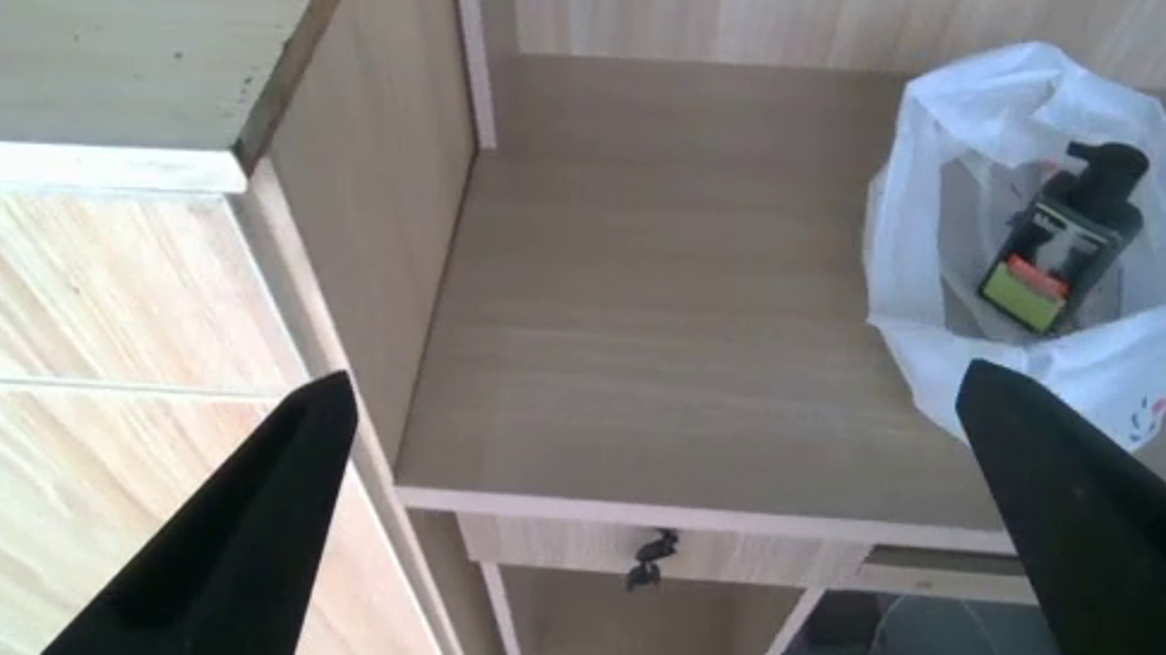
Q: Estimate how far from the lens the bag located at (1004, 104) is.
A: 56.9cm.
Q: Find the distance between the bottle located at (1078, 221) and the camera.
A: 48.3cm.
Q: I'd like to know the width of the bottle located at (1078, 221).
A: 6.0cm.
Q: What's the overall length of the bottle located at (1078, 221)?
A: 12.4cm.
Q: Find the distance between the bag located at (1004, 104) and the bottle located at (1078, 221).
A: 13.7cm.
